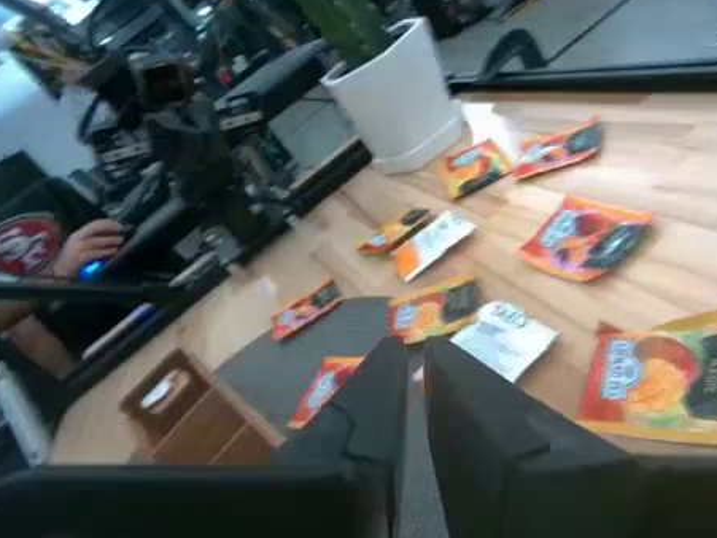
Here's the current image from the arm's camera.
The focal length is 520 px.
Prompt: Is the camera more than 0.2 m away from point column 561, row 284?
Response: yes

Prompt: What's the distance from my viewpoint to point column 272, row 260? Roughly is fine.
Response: approximately 0.68 m

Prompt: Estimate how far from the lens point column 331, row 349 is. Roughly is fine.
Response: approximately 0.43 m

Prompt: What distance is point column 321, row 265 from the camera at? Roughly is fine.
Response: approximately 0.58 m

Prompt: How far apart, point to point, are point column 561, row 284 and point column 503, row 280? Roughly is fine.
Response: approximately 0.05 m

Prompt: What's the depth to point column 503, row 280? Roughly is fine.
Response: approximately 0.37 m

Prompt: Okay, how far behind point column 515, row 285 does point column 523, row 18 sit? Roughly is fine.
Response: approximately 3.64 m

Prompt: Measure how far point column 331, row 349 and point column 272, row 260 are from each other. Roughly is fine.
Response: approximately 0.28 m

